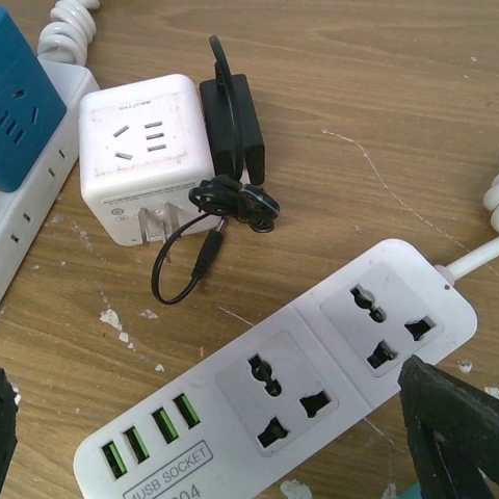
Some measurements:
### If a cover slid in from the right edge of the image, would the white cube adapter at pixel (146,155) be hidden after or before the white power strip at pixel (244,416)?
After.

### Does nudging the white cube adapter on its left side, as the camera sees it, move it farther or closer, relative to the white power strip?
Closer.

